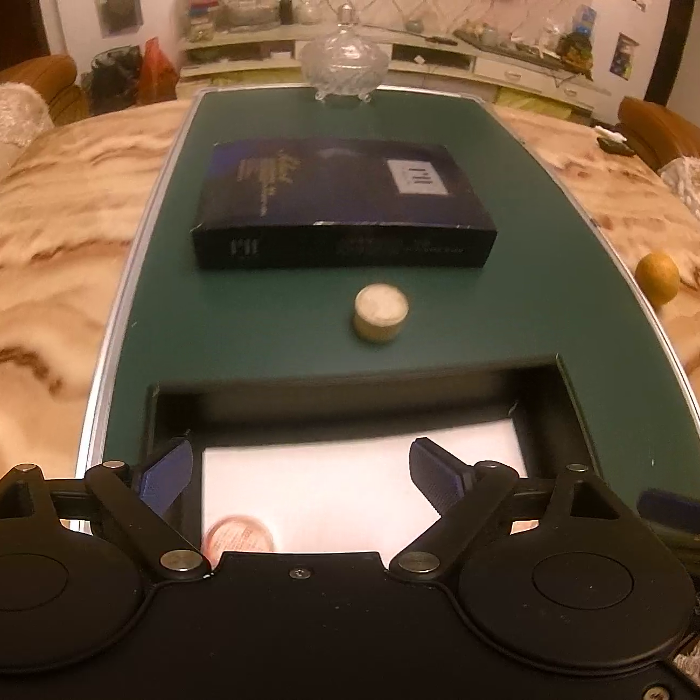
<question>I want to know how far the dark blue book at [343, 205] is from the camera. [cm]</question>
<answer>That's 34.4 centimeters.</answer>
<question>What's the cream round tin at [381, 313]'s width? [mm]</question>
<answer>42 millimeters wide.</answer>
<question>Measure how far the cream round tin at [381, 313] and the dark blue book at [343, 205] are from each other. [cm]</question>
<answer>Roughly 11.0 centimeters.</answer>
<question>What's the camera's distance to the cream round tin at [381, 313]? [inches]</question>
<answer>Roughly 12.0 inches from the viewpoint.</answer>
